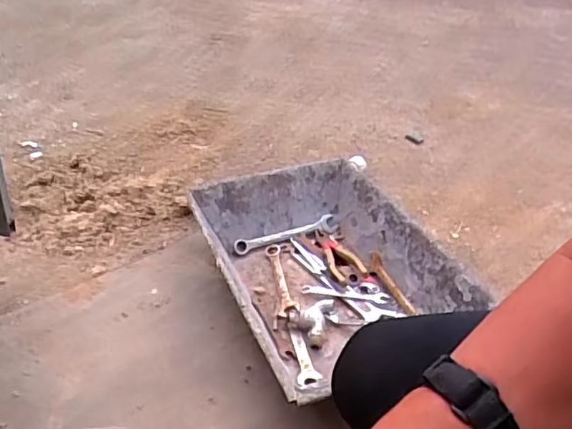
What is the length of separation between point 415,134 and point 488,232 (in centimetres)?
34.8

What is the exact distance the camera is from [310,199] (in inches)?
39.97

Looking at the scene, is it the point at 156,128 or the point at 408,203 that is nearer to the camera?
the point at 408,203

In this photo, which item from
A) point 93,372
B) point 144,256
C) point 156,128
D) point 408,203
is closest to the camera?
point 93,372

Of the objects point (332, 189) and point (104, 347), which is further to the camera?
point (332, 189)

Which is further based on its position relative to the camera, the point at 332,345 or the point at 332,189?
the point at 332,189

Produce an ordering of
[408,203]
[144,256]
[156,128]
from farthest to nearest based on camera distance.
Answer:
[156,128] → [408,203] → [144,256]

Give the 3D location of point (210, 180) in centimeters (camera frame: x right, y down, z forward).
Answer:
(-15.9, -7.2, 119.2)

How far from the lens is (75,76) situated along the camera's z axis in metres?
1.552

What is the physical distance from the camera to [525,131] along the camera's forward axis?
4.346 feet

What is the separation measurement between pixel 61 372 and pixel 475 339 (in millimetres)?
603

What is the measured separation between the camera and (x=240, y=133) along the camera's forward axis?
52.00 inches

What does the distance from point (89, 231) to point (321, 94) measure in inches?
28.40

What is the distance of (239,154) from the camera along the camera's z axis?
126.4 centimetres

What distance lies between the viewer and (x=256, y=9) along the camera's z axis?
5.897 feet

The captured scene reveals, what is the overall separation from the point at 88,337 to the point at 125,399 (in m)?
0.137

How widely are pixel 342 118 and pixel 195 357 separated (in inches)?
29.95

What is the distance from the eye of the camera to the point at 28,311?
34.36 inches

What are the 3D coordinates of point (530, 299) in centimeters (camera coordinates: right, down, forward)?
(15.0, 5.2, 35.5)

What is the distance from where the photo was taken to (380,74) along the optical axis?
156.2cm

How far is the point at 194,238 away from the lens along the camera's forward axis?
40.61 inches

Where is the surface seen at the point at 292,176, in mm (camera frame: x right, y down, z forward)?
(10, -68, 1004)

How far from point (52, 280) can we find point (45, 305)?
5.8 cm
